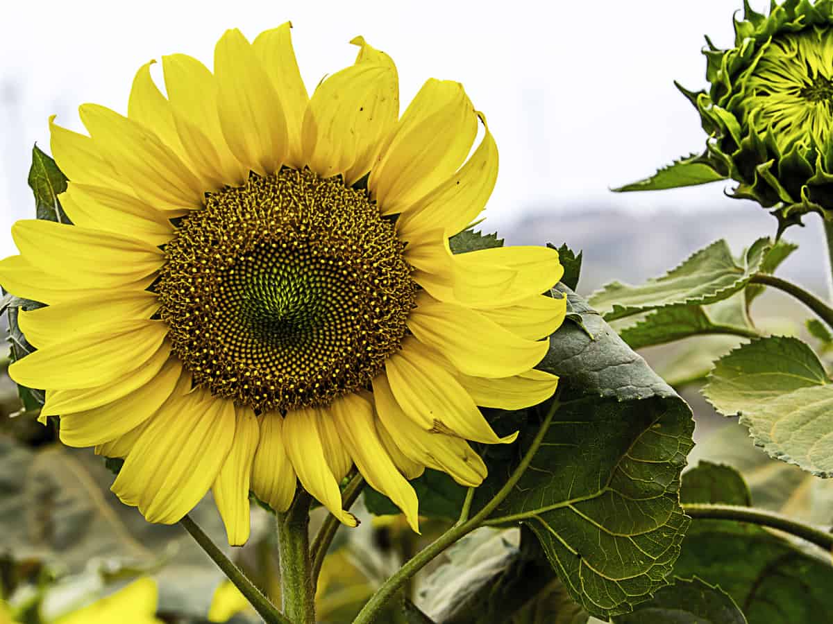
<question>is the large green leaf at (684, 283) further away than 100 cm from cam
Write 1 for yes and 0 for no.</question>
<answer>0</answer>
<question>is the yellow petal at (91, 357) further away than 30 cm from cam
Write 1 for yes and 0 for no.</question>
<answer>1</answer>
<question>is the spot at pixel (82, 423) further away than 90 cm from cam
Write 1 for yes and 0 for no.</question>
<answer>0</answer>
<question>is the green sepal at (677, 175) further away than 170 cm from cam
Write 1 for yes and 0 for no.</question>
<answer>0</answer>
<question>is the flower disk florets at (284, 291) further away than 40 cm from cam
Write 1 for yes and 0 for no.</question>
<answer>1</answer>
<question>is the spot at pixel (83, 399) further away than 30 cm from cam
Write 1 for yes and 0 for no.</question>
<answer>1</answer>
